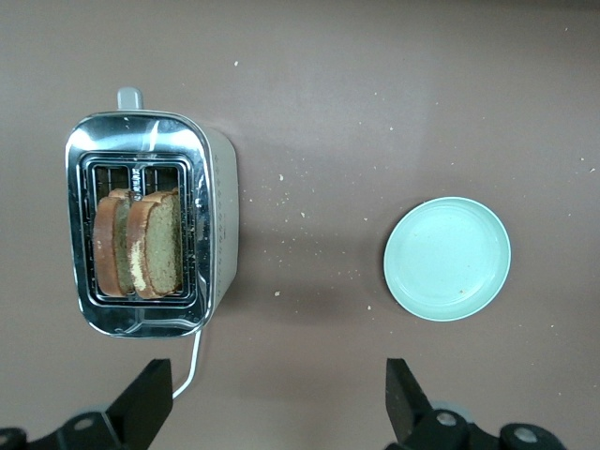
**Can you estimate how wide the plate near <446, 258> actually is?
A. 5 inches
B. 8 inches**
B

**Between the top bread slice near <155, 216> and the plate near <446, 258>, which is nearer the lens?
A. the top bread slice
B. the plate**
A

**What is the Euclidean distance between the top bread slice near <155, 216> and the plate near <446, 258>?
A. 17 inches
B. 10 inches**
A

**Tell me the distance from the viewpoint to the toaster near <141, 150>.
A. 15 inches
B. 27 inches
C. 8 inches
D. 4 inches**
A

